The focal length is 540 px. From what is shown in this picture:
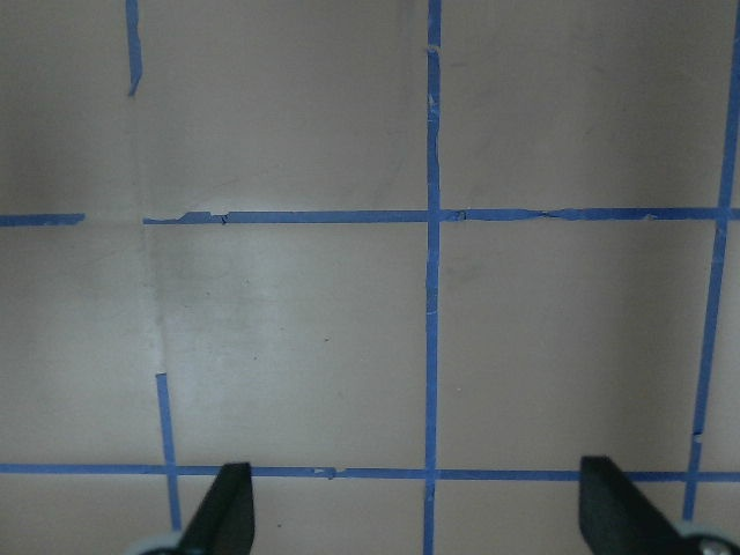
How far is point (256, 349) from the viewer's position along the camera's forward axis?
19.00 inches

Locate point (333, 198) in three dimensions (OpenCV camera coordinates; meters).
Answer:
(-0.032, -0.069, 0.454)

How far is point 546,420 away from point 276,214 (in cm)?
30.3

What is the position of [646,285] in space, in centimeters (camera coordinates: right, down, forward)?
(23.6, 0.5, 45.9)

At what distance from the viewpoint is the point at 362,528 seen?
0.52 metres

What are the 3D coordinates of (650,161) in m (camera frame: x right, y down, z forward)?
(0.227, -0.097, 0.437)

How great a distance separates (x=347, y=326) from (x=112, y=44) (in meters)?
0.30

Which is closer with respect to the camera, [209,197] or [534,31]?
[534,31]

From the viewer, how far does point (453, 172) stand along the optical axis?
0.45 metres

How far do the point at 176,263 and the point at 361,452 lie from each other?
9.47 inches

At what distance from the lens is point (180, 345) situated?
48.4 centimetres

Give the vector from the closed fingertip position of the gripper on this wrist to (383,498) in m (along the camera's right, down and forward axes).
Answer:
(-0.001, 0.150, 0.349)

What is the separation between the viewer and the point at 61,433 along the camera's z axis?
50.5cm

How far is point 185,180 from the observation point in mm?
455

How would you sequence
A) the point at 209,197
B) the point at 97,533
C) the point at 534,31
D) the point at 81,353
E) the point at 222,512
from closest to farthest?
the point at 222,512 → the point at 534,31 → the point at 209,197 → the point at 81,353 → the point at 97,533

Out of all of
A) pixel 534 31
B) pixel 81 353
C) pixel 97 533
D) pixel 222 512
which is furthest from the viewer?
pixel 97 533

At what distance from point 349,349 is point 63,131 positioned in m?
0.31

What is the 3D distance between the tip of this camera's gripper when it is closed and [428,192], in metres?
0.32

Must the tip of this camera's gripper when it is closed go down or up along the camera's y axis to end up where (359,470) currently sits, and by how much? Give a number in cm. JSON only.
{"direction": "down", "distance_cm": 12.1}

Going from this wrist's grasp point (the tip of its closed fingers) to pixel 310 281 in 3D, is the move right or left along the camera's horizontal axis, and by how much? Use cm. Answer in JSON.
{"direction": "left", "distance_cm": 6.5}

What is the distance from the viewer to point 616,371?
47.6 centimetres

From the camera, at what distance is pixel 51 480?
51.5 centimetres

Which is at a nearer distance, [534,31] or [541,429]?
[534,31]

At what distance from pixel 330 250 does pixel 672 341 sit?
309mm

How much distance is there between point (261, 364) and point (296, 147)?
0.20 m

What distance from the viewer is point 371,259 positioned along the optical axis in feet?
1.52

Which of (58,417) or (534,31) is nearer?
(534,31)
